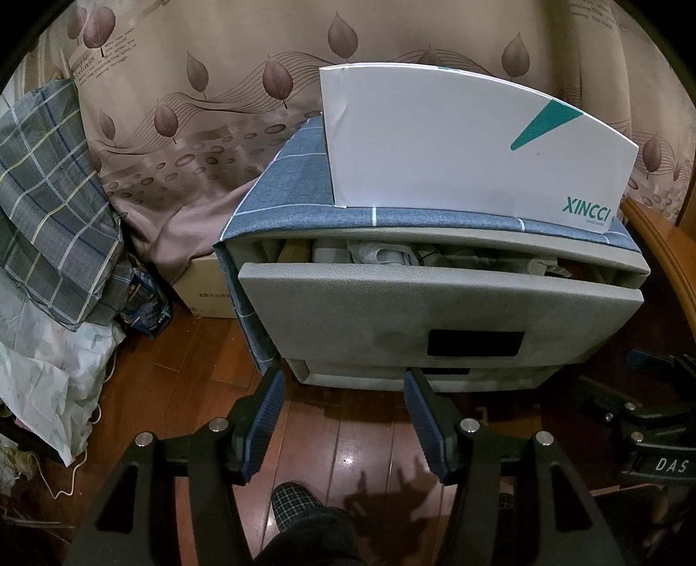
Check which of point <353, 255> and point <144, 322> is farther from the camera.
Point <144, 322> is further.
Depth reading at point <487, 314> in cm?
The camera is 23.9 cm from point <487, 314>.
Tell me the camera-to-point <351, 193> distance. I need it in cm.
Estimated at 20.9 cm.
